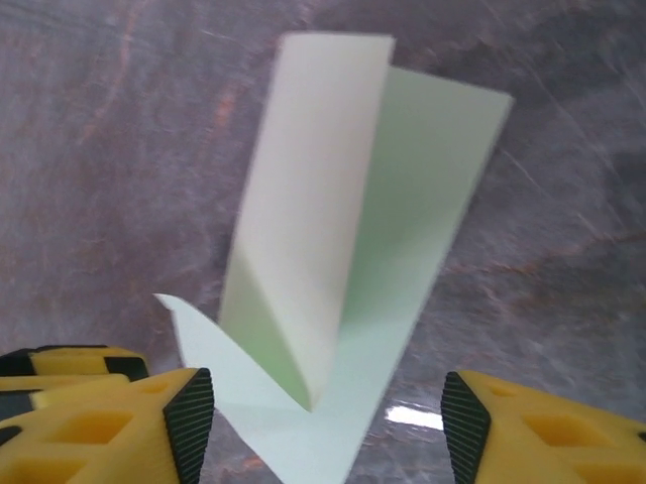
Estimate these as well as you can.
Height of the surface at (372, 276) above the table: 0.0 in
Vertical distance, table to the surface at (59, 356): 2.0 in
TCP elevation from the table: 2.1 in
